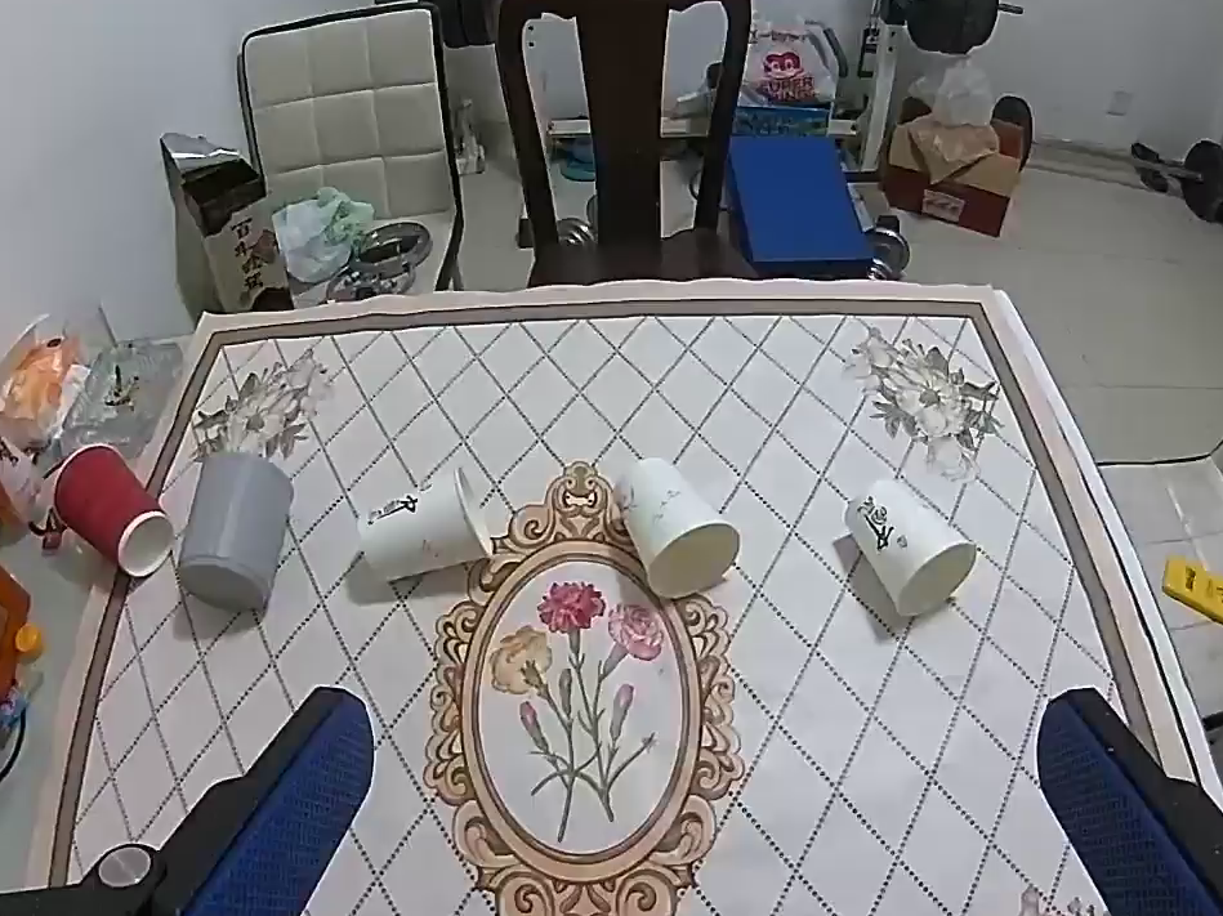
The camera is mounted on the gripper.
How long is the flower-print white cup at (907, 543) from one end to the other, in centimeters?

10.0 centimeters

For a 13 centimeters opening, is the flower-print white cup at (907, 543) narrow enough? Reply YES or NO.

YES

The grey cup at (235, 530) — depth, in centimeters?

51.0 centimeters

